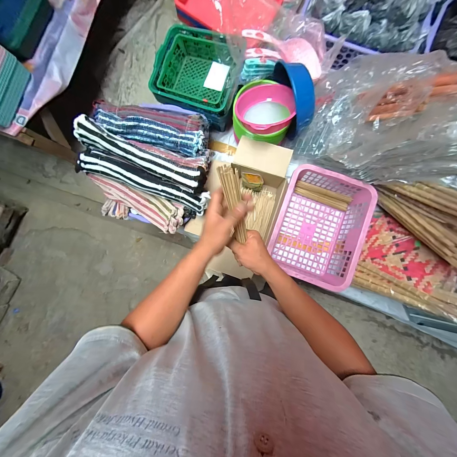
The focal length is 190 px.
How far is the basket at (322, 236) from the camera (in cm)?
76.0
